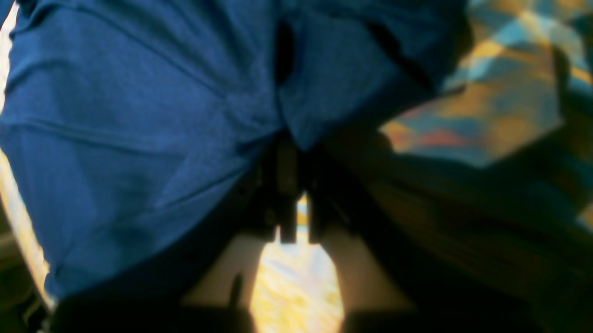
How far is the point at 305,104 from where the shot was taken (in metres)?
0.105

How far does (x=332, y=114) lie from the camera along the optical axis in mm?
102

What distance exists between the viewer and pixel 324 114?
0.103 meters

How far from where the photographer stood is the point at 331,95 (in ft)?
0.332

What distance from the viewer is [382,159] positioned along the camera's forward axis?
4.04 inches

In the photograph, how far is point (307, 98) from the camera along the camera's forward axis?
0.105 metres

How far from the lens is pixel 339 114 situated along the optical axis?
3.98 inches

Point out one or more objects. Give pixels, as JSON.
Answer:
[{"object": "T-shirt", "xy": [130, 129]}]
